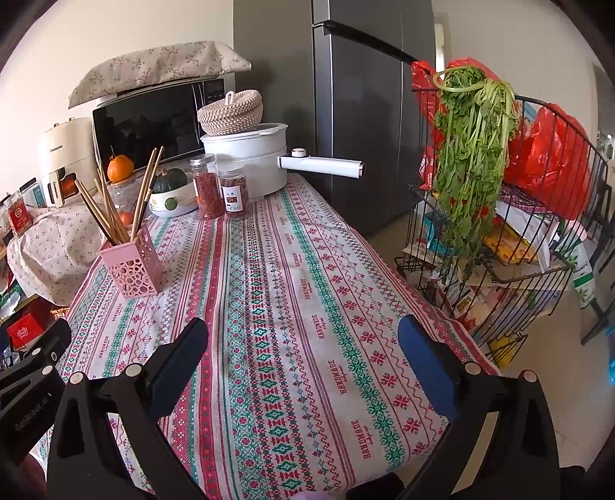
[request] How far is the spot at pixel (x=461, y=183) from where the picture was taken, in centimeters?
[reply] 21.5 centimeters
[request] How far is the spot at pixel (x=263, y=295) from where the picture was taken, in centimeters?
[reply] 33.4 centimeters
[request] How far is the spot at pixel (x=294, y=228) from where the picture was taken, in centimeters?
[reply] 49.0 centimeters
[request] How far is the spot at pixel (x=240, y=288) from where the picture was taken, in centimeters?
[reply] 34.8 centimeters
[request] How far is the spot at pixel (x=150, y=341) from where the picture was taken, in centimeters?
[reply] 25.8 centimeters
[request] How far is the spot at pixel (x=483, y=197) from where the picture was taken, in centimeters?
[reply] 19.3 centimeters
